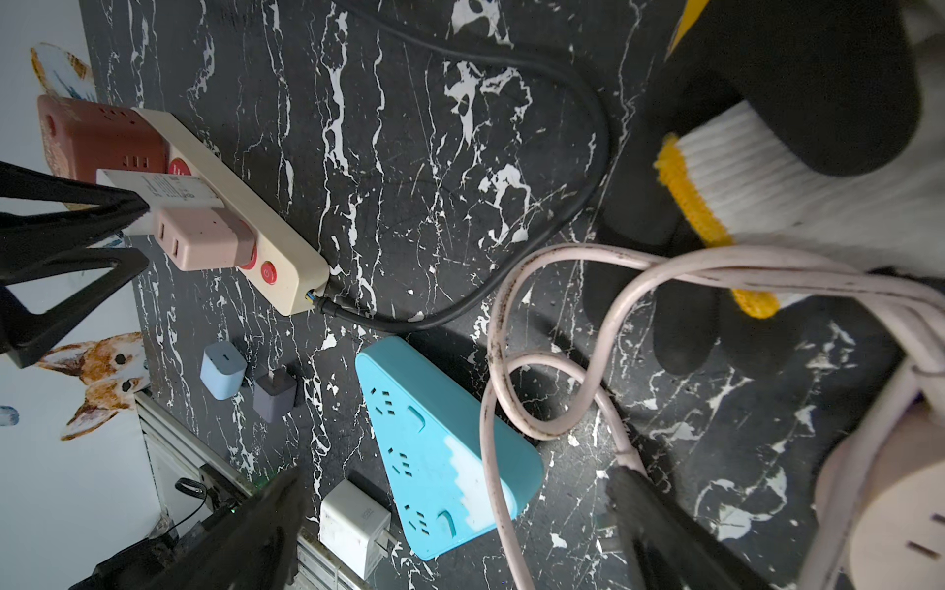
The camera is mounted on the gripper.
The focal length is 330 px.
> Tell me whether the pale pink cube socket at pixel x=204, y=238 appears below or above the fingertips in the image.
above
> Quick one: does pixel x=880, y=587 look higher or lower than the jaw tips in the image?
lower
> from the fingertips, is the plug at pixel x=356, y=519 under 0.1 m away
no
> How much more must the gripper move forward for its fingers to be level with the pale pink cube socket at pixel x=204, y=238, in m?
0.150
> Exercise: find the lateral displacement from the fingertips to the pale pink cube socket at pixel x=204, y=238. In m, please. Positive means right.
-0.172
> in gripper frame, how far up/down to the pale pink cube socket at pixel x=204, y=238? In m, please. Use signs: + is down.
-0.023
